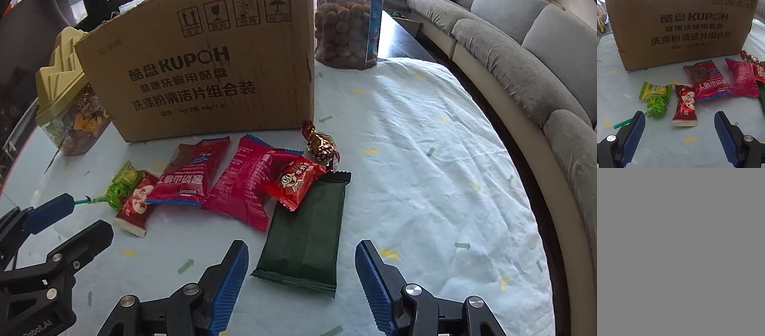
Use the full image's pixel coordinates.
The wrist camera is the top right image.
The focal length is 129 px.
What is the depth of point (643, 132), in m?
0.148
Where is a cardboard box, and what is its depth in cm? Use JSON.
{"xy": [681, 19], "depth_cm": 16.1}
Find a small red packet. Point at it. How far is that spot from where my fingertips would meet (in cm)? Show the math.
Where the fingertips would meet: pixel (679, 113), depth ~ 13.1 cm
Small red packet: pixel (686, 105), depth ~ 15.5 cm
Forward = object depth - fingertip depth = 15.5 - 13.1 = 2.4 cm
Right of the fingertips ~ 0.9 cm
Down from the fingertips ~ -0.4 cm
Straight-line distance = sqrt(forward**2 + right**2 + down**2) = sqrt(2.4**2 + 0.9**2 + (-0.4)**2) = 2.6 cm
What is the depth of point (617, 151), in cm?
6.5
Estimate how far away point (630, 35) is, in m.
0.160
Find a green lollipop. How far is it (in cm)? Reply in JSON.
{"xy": [656, 108], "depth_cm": 15.0}
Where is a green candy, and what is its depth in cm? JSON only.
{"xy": [655, 92], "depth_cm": 17.2}
